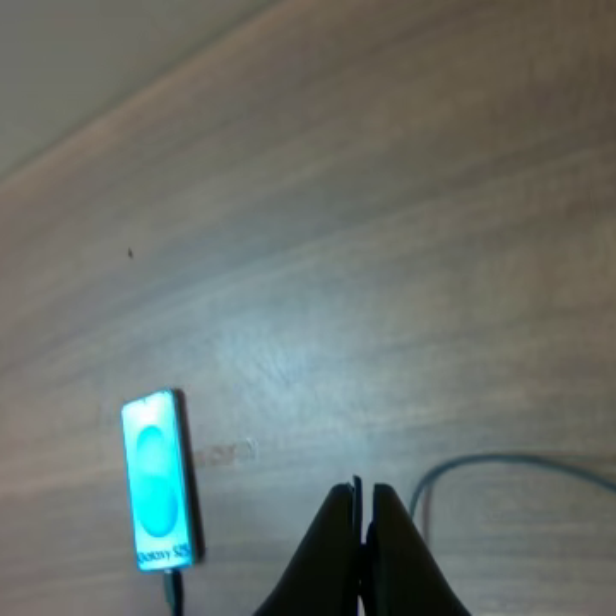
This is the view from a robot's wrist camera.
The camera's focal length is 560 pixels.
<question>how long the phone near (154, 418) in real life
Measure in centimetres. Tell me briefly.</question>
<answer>Approximately 14.6 centimetres.</answer>
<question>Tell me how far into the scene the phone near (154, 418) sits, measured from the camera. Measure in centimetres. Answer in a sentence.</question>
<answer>It's roughly 48.2 centimetres from the lens.</answer>
